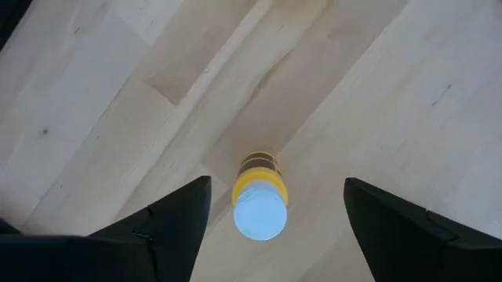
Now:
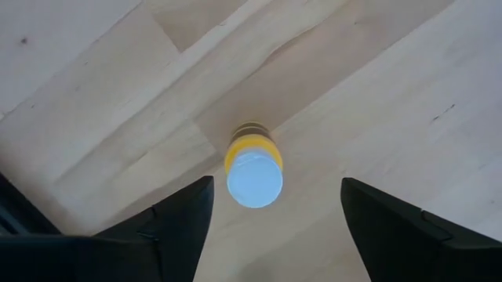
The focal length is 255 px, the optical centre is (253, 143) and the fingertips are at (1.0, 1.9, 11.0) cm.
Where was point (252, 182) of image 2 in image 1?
[257, 217]
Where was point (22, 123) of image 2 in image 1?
[55, 203]
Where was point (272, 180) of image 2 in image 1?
[276, 211]
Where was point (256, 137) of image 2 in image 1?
[256, 170]
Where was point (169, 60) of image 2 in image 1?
[167, 115]
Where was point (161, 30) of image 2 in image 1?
[154, 91]
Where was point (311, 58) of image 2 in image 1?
[296, 77]
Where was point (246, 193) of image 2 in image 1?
[254, 228]
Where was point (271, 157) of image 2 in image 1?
[273, 189]
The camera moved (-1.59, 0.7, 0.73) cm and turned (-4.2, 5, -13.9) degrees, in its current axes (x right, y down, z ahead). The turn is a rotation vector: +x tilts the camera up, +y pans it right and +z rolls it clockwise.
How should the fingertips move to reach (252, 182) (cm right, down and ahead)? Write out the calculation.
Same point in image 1: (257, 217)
Lens distortion: small
Without the rotation = (257, 217) rotated by (4.2, -5, 13.9) degrees = (220, 194)
Disparity in x = 220 - 252 = -32 px
Pixels from centre = 220 - 253 = -33 px
Depth = (focal length * move right - pixels from centre * move ahead) / disparity = (255 * (-1.59) - (-33) * 0.73) / (-32) = (-405.45 - (-24.09)) / (-32) = -381.36 / (-32) = 11.9 cm
Right of the camera = (x - centre x) * depth / focal length = (252 - 253) * 11.9 / 255 = 0.0 cm
Down from the camera = (y - centre y) * depth / focal length = (182 - 143) * 11.9 / 255 = 1.8 cm
Offset = (right, down, depth) - fingertips = (0.0, 1.8, 11.9) - (1.0, 1.9, 11.0) = (-1.0, -0.1, 0.9) cm
Between the fingers? maybe
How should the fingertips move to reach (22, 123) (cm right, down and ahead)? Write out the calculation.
Same point in image 1: (55, 203)
Lens distortion: small, but there's too little parallax to triangulate reliably
Estimated depth ~ 21.1 cm
Right of the camera ~ -19.4 cm
Down from the camera ~ -1.7 cm
Offset = (right, down, depth) - fingertips = (-19.4, -1.7, 21.1) - (1.0, 1.9, 11.0) = (-20.4, -3.6, 10.1) cm
Between the fingers? no
